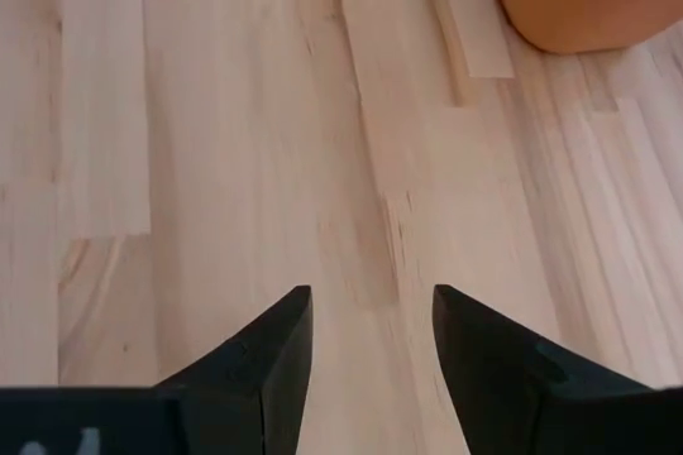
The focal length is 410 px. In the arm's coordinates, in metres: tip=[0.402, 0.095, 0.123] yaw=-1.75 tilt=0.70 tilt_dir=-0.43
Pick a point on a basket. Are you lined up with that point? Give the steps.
Basket: pixel (595, 19)
Spot straight below the gripper: (306, 333)
Error right in the image ≈ 0.198 m
Error up in the image ≈ 0.222 m
Image right, in the arm's axes = (cos(yaw), sin(yaw)) = (cos(-1.75), sin(-1.75)) = (-0.178, -0.984)
Image up, in the arm's axes = (-sin(yaw), cos(yaw)) = (0.984, -0.178)
Move = error right × image right + error up × image up = 0.198 × (-0.178, -0.984) + 0.222 × (0.984, -0.178) = (0.183, -0.234) m
Goal = tip + move = (0.402, 0.095) + (0.183, -0.234) = (0.585, -0.139) m
Length of the move = √(0.183² + (-0.234)²) = 0.297 m
Lined up (within 0.02 m)? 0.297 ≥ 0.02, so no
